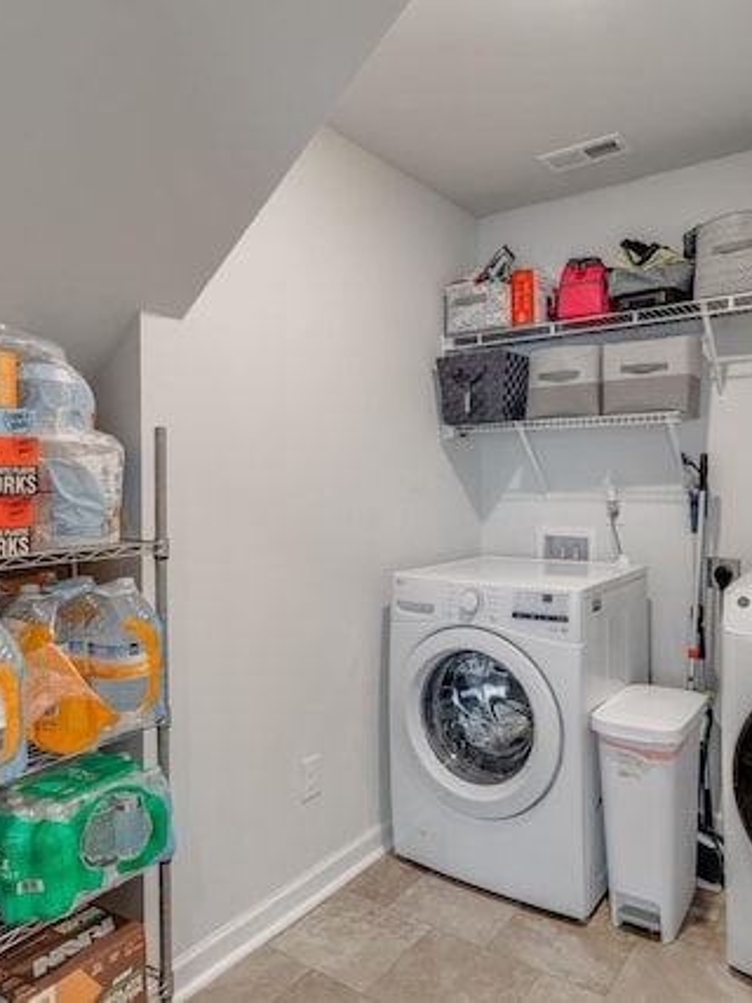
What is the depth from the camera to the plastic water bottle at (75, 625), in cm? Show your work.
Edges: (68, 579), (85, 676)
True span across the line of sight ≈ 21.0 cm
Span in pixels = sqrt((85 - 68)^2 + (676 - 579)^2) = 98 px
Focal length ≈ 740 px
Distance from the camera = focal length * true span / span in pixels = 740 * 21.0 / 98 = 158.6 cm
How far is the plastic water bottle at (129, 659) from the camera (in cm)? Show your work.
Edges: (126, 577), (126, 724)
True span across the line of sight ≈ 31.1 cm
Span in pixels = 724 - 577 = 147 px
Distance from the camera = focal length * true span / span in pixels = 740 * 31.1 / 147 = 156.6 cm
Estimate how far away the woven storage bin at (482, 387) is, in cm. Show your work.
Edges: (437, 387), (528, 387)
True span across the line of sight ≈ 33.7 cm
Span in pixels = 528 - 437 = 91 px
Distance from the camera = focal length * true span / span in pixels = 740 * 33.7 / 91 = 274.0 cm
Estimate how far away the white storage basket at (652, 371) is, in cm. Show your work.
Edges: (601, 376), (701, 376)
True span across the line of sight ≈ 33.8 cm
Span in pixels = 701 - 601 = 100 px
Distance from the camera = focal length * true span / span in pixels = 740 * 33.8 / 100 = 250.1 cm
